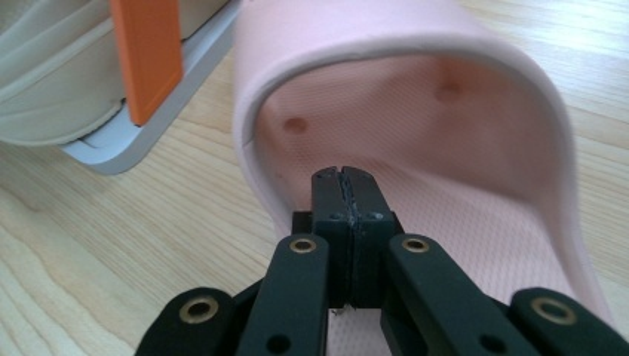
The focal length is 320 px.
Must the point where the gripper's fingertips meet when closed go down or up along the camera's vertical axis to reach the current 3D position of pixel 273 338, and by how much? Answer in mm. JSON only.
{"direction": "down", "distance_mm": 17}

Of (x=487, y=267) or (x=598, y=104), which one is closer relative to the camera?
(x=487, y=267)

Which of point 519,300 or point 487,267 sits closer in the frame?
point 519,300

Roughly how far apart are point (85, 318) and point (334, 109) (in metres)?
0.151

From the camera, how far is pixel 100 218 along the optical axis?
0.166 metres

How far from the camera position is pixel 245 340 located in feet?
0.161

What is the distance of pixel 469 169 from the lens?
0.120 meters

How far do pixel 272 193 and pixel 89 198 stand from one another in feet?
0.422

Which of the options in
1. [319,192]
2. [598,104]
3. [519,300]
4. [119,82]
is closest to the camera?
[519,300]

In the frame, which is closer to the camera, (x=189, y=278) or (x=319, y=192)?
(x=319, y=192)

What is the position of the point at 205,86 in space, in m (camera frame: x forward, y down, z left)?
(0.191, -0.055, 0.064)

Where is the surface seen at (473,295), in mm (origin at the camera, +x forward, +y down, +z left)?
(56, 21, -28)

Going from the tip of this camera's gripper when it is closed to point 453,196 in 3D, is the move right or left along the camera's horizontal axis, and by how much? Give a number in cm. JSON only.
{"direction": "right", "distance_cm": 4.2}

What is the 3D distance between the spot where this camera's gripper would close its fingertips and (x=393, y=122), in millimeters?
55

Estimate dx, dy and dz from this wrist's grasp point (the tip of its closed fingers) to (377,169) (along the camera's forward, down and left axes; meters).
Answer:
(0.020, -0.012, -0.017)

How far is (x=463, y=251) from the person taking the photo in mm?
100

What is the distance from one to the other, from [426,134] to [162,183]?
0.434 feet

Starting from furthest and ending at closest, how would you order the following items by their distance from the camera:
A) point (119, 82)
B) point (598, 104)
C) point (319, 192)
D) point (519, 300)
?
point (119, 82), point (598, 104), point (319, 192), point (519, 300)

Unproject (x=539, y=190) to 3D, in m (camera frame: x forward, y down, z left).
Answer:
(0.103, 0.004, -0.073)

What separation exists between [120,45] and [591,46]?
0.718 ft

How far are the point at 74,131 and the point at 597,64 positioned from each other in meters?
0.257

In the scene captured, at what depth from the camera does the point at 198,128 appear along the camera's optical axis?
0.585ft

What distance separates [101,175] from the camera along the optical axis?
0.178m

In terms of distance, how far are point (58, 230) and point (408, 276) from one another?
18.5 cm

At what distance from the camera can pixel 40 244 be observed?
0.167 m

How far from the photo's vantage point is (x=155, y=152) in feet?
0.582

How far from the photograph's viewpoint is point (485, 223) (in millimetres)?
106
